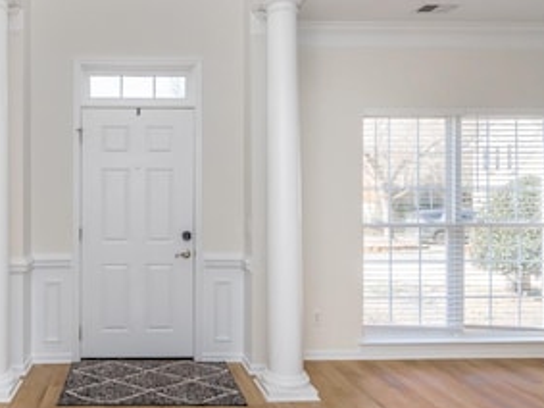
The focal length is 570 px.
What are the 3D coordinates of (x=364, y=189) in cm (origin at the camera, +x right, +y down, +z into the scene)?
(74, -13, 519)

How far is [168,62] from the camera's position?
472 cm

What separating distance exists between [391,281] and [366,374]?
0.88 metres

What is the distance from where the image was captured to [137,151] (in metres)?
4.72

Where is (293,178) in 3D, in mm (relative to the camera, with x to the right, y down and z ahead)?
(119, -187, 4151)

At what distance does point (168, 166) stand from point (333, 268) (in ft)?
5.42

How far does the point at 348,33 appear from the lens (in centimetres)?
508

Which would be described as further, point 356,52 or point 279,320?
point 356,52

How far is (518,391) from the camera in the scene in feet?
15.2

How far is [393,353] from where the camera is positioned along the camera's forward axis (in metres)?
5.21

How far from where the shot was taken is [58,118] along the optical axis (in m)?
4.50

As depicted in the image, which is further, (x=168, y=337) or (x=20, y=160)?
(x=168, y=337)

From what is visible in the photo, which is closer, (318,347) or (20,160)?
(20,160)

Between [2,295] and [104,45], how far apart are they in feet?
7.28

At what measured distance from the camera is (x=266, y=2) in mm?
4163

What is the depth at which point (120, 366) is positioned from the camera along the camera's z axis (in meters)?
4.50

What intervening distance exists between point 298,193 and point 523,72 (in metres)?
2.57

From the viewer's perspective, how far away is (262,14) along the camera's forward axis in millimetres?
4432

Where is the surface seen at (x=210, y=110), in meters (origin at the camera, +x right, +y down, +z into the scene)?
(-0.54, -0.80, 4.83)

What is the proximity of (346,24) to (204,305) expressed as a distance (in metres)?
2.67

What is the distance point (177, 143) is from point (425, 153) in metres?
2.15
